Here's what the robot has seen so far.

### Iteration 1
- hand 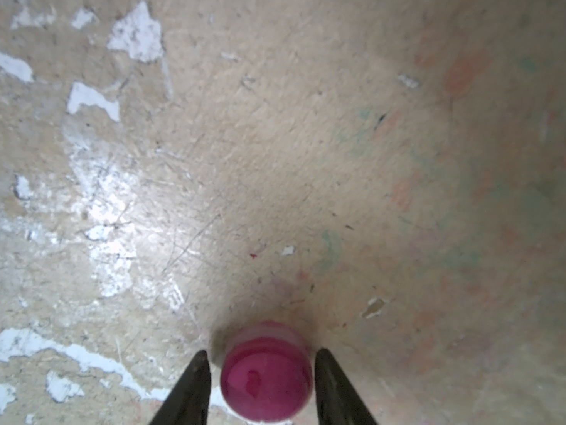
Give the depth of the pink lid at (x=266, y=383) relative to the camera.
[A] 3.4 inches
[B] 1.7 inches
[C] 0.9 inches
[A] 3.4 inches

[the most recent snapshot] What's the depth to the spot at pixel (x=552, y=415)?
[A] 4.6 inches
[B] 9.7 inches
[A] 4.6 inches

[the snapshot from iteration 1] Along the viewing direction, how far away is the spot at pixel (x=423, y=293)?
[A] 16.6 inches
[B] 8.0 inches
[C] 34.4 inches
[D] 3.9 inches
[D] 3.9 inches


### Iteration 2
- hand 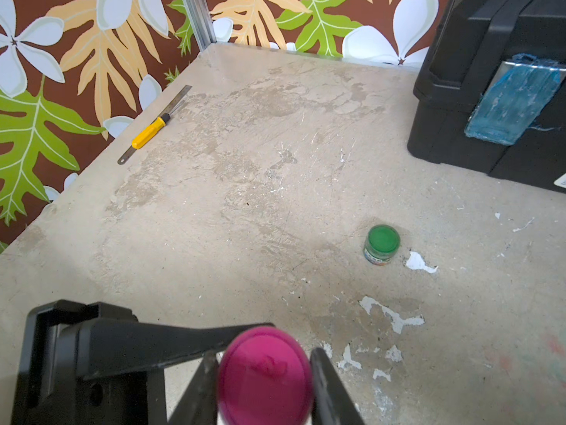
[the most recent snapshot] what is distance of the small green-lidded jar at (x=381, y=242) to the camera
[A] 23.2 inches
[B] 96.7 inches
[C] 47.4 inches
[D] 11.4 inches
[D] 11.4 inches


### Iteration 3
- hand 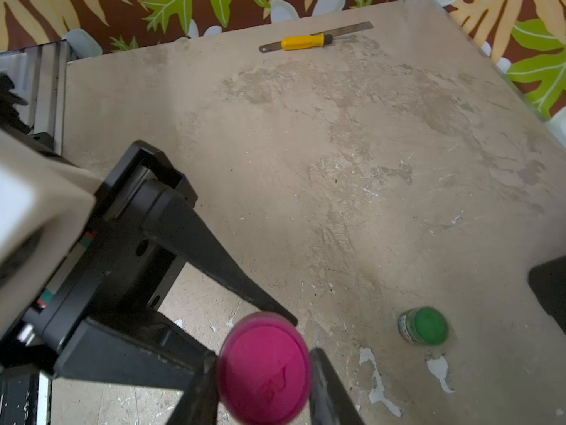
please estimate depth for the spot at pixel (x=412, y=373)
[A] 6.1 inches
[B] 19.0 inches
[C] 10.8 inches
[C] 10.8 inches

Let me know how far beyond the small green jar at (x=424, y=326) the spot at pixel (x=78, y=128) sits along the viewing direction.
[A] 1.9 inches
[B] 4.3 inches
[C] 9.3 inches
[B] 4.3 inches

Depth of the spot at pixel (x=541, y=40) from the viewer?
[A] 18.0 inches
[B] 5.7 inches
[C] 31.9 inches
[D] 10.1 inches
[A] 18.0 inches

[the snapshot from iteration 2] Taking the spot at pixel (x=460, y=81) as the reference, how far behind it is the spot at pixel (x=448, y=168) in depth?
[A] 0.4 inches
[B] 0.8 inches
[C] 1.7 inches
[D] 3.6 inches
[D] 3.6 inches

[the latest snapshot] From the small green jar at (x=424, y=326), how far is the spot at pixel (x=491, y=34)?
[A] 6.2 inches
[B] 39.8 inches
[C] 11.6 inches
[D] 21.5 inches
[D] 21.5 inches

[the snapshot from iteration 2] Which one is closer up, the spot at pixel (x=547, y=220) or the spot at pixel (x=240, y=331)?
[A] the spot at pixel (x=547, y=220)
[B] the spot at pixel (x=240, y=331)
[B] the spot at pixel (x=240, y=331)

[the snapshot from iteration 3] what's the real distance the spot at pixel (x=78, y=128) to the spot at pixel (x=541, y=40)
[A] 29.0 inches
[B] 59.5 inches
[A] 29.0 inches

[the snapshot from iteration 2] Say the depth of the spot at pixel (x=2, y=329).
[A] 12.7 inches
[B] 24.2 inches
[A] 12.7 inches

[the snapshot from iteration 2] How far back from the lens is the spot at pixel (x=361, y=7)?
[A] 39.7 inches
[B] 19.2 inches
[B] 19.2 inches

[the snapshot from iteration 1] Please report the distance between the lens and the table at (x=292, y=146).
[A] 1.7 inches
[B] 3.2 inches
[B] 3.2 inches

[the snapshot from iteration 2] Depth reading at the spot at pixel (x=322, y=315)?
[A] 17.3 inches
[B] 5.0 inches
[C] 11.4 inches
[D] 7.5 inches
[C] 11.4 inches

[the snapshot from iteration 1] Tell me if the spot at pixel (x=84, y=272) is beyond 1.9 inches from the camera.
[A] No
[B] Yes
[B] Yes

